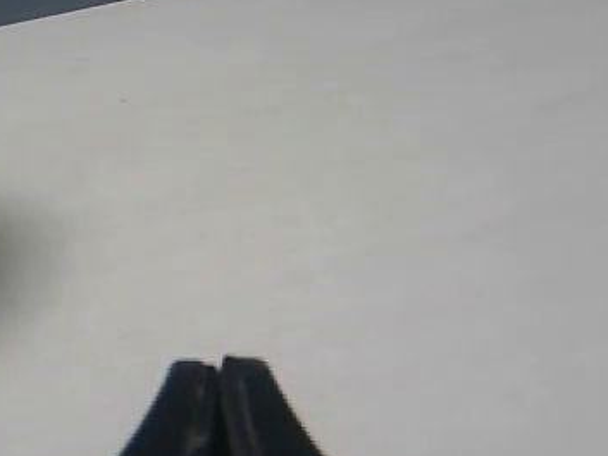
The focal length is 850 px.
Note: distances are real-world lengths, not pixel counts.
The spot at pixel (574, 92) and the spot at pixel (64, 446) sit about 32.9 centimetres from each other.
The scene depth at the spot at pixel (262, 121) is 49.1 centimetres.
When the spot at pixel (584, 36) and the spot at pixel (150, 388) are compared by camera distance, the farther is the spot at pixel (584, 36).
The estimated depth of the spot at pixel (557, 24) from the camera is 54.5 centimetres.
